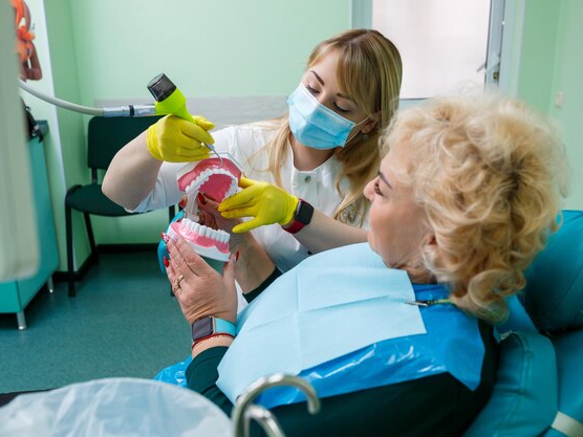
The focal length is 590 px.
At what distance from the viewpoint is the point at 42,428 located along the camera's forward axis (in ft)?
2.18

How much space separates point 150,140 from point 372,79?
1.99ft

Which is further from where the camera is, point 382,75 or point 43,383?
point 43,383

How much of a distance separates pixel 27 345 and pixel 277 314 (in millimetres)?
2142

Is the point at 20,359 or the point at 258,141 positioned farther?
the point at 20,359

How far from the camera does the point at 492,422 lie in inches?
38.2

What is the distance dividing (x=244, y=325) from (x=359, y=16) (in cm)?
280

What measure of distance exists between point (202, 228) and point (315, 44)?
257cm

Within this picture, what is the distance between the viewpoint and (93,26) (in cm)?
350

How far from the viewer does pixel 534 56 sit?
342 centimetres

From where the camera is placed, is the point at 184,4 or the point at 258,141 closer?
the point at 258,141

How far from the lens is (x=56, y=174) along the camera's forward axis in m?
3.32

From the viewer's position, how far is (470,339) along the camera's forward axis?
3.31ft

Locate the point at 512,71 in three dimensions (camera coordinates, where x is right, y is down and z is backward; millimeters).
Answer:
(1342, -893, -3578)

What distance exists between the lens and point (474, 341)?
1.01 m

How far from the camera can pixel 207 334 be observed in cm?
121

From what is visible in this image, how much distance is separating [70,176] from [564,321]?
2986mm

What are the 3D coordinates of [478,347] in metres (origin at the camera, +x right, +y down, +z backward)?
(0.32, 0.22, -1.01)

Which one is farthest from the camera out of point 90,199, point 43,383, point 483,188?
point 90,199

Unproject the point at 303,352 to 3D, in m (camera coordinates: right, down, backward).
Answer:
(0.02, 0.23, -1.03)

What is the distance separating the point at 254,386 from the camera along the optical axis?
51 cm

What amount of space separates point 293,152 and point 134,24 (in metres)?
2.24

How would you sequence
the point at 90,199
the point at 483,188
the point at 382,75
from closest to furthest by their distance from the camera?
the point at 483,188, the point at 382,75, the point at 90,199
